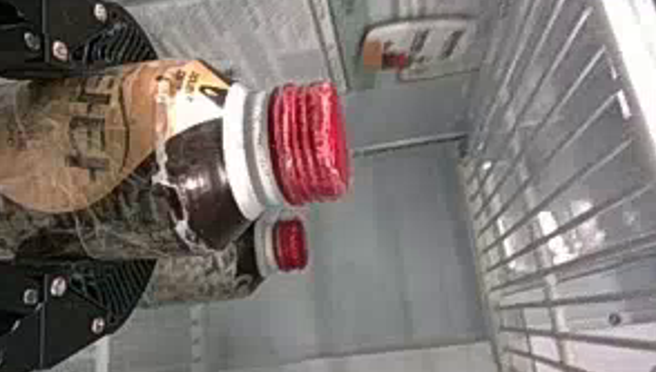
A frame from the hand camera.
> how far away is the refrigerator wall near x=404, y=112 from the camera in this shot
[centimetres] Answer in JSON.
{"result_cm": 40.0}
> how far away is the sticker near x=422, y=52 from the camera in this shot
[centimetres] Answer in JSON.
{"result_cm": 30.3}
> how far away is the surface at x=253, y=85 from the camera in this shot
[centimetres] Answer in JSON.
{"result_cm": 33.3}
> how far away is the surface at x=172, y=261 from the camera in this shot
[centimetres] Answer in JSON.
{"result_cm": 32.3}
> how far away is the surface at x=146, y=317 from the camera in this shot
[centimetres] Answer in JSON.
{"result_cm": 38.2}
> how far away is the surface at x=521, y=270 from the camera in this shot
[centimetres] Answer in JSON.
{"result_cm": 34.7}
